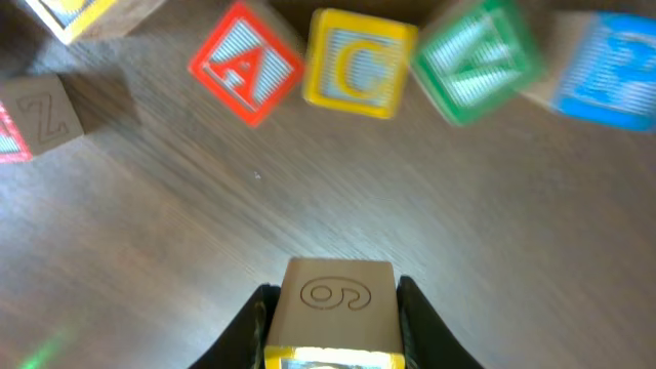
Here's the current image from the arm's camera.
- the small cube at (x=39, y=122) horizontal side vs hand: Left
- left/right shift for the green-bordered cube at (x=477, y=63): Right: 4.8 centimetres
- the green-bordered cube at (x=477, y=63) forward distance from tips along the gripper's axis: 4.0 centimetres
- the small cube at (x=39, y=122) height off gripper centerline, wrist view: Up: 3.5 centimetres
